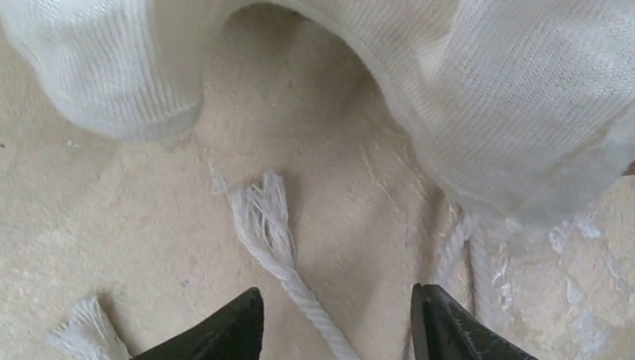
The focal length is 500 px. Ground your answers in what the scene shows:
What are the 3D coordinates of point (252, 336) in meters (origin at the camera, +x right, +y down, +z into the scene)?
(-0.016, 0.040, 0.127)

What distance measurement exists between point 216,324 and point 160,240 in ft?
0.252

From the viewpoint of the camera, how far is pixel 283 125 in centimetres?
18.1

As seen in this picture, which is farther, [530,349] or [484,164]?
[530,349]

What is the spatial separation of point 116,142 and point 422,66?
117 millimetres

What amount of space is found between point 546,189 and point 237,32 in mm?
122

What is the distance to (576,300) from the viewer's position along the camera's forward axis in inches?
7.12

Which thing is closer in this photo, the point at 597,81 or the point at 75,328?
the point at 597,81

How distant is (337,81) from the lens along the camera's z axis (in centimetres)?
18.3

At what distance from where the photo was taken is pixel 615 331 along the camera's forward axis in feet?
0.593

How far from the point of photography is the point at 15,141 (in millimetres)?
178

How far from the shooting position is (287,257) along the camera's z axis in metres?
0.178

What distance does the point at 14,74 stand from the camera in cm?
17.9

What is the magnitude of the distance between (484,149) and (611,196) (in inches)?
4.49

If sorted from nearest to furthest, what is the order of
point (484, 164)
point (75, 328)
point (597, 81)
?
point (597, 81) < point (484, 164) < point (75, 328)

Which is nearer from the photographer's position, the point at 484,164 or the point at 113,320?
the point at 484,164

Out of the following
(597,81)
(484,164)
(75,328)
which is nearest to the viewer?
(597,81)

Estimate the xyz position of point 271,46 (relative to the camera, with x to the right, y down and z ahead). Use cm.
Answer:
(-1.6, -4.7, 18.3)

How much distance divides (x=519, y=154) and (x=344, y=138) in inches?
3.45

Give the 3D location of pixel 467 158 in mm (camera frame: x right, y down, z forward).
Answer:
(34, -5, 109)

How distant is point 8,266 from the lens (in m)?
0.176

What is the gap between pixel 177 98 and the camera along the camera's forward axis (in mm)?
107

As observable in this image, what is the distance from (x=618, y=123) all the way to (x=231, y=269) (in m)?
0.132
